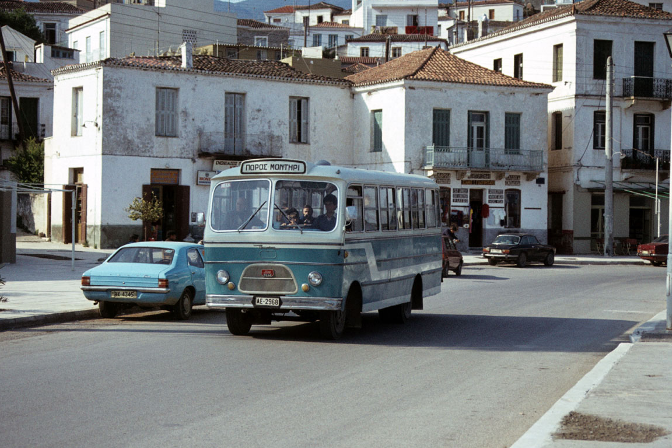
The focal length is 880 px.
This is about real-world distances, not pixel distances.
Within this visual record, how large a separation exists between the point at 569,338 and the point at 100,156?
95.4 ft

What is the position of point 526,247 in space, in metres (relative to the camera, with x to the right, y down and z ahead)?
(8.15, 1.01, 37.88)

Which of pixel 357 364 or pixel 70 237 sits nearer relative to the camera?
pixel 357 364

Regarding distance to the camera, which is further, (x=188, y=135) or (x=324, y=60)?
(x=324, y=60)

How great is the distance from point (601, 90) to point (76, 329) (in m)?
39.2

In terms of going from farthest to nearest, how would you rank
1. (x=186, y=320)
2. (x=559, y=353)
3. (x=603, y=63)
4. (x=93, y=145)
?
(x=603, y=63)
(x=93, y=145)
(x=186, y=320)
(x=559, y=353)

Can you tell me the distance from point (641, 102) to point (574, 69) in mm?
4307

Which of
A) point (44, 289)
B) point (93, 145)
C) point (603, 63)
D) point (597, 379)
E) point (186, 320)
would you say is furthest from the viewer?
point (603, 63)

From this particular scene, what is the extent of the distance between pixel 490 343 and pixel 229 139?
30281mm

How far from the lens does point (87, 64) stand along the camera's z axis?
40259 millimetres

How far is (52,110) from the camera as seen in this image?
56.9 metres

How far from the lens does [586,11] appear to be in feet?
157

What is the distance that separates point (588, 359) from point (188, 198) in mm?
31284

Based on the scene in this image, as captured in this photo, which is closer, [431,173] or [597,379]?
[597,379]

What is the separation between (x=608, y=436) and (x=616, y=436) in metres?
0.06

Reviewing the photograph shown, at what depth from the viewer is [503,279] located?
1177 inches

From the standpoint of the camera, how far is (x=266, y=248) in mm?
13524

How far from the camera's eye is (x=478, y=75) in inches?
1848

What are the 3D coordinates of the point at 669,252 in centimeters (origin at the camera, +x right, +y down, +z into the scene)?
(566, 48, 1500)

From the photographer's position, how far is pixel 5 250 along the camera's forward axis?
29432 millimetres

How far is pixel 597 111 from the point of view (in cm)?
4825

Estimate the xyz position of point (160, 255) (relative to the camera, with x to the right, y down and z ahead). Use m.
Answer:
(-3.43, 0.61, 17.33)

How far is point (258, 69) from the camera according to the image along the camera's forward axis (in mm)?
44263
